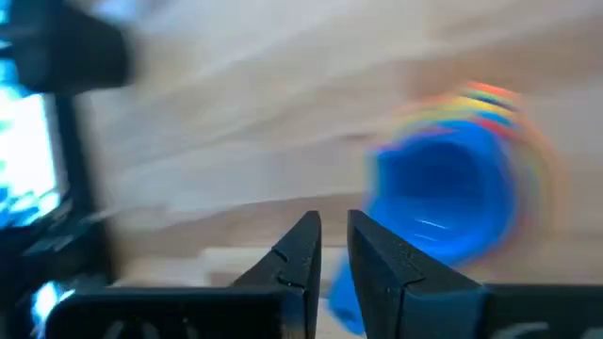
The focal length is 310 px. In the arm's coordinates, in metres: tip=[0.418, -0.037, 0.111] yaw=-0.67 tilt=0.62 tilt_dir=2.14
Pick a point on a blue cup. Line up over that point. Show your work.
Blue cup: pixel (443, 192)
Going straight down, the gripper lands at: (386, 194)
Offset right in the picture ≈ 0.025 m
Offset up in the picture ≈ 0.003 m
Picture right, in the arm's axes = (cos(yaw), sin(yaw)) = (cos(-0.67), sin(-0.67)) = (0.784, -0.621)
Picture up, in the arm's axes = (-sin(yaw), cos(yaw)) = (0.621, 0.784)
Move = offset right · picture right + offset up · picture up = 0.025 · (0.784, -0.621) + 0.003 · (0.621, 0.784) = (0.021, -0.013) m
Goal = tip + move = (0.418, -0.037) + (0.021, -0.013) = (0.439, -0.050) m
Length of the move = √(0.021² + (-0.013)²) = 0.025 m
Lined up already (within 0.02 m)? 0.025 ≥ 0.02, so no
